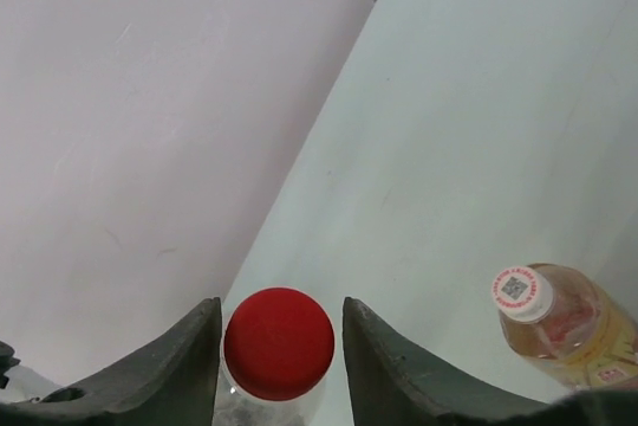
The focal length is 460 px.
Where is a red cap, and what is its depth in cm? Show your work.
Position in the image: (278, 335)
Edges: (247, 391), (309, 297)
Apparent size = sqrt((309 - 247)^2 + (391 - 297)^2) = 113 px
Actual size: about 3.0 cm
Distance from the camera = focal length * actual size / apparent size = 460 * 3.0 / 113 = 12.2 cm
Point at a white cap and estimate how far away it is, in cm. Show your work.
Position in the image: (522, 294)
Edges: (503, 312), (540, 275)
Apparent size = sqrt((540 - 503)^2 + (312 - 275)^2) = 52 px
Actual size: about 2.9 cm
Distance from the camera = focal length * actual size / apparent size = 460 * 2.9 / 52 = 25.7 cm
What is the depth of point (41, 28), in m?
0.62
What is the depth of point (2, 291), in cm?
68.9
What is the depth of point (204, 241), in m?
0.83
